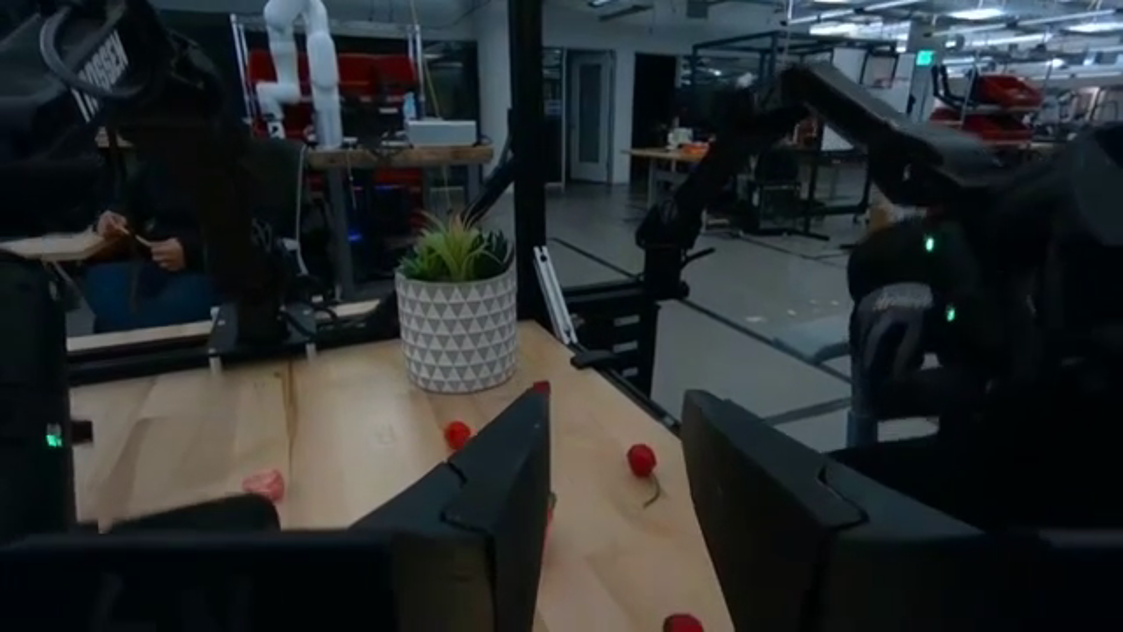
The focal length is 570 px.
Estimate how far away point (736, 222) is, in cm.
536.2
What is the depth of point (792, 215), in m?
5.184
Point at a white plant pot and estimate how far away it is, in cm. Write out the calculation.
Pixel: (458, 316)
Endpoints: (400, 335), (516, 328)
Apparent size = sqrt((516 - 400)**2 + (335 - 328)**2) = 116 px
Physical size ~ 12.7 cm
Distance = focal length * physical size / apparent size = 570 * 12.7 / 116 = 62.4 cm
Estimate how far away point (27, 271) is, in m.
0.232
